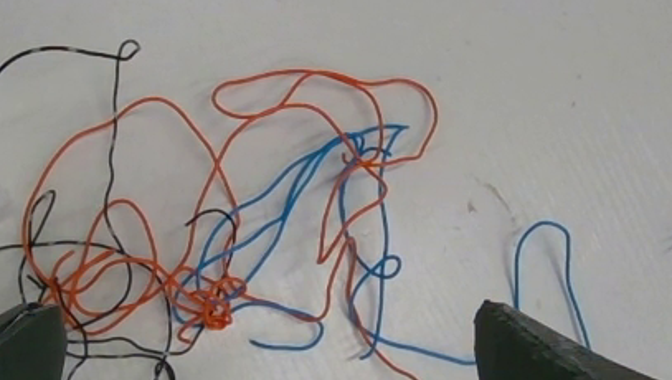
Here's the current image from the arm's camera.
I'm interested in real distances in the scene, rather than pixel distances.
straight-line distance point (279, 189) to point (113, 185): 8.0 cm
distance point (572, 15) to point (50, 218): 30.0 cm
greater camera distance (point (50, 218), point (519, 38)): point (519, 38)
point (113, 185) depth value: 33.4 cm
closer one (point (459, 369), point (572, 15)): point (459, 369)
